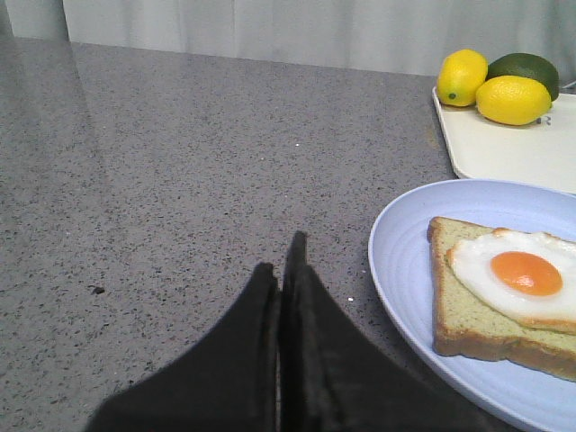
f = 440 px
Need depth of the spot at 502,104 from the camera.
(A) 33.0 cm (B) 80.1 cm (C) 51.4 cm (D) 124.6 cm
(C) 51.4 cm
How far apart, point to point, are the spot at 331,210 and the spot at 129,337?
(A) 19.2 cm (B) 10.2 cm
(A) 19.2 cm
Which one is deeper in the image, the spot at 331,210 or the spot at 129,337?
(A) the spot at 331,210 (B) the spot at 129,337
(A) the spot at 331,210
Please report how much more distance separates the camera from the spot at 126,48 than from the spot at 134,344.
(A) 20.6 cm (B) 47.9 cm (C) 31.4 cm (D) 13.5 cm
(B) 47.9 cm
